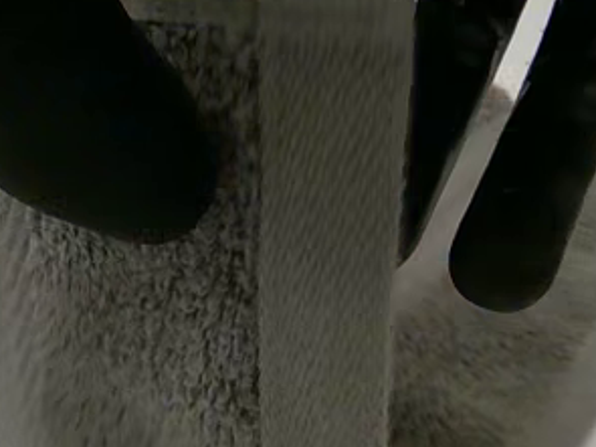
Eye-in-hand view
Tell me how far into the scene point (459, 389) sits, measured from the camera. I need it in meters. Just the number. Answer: 0.247
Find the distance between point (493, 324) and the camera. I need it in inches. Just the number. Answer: 10.7
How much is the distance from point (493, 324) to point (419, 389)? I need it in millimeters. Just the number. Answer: 44
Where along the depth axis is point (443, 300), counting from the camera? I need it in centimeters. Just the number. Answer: 27.4
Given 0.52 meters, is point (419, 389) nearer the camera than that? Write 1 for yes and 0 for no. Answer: 1
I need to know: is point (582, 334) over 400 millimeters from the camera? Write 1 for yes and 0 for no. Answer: 0
